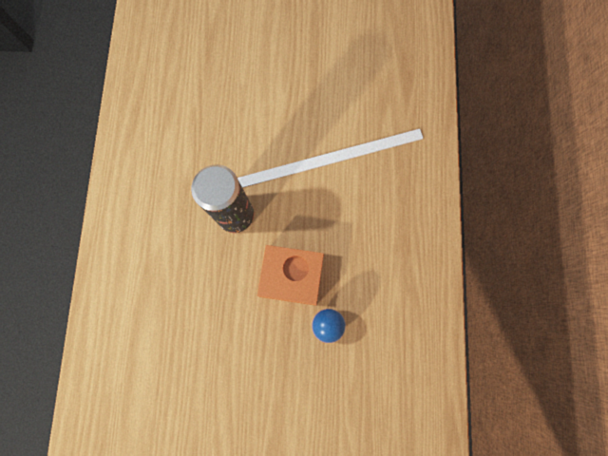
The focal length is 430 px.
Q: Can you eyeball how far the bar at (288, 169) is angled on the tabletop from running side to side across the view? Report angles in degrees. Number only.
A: 16
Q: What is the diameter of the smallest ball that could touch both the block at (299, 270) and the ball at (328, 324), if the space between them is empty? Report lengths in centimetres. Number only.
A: 0.9
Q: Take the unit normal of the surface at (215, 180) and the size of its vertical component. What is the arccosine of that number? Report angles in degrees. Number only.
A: 0
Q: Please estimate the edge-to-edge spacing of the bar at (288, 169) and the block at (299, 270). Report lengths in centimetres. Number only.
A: 9.4
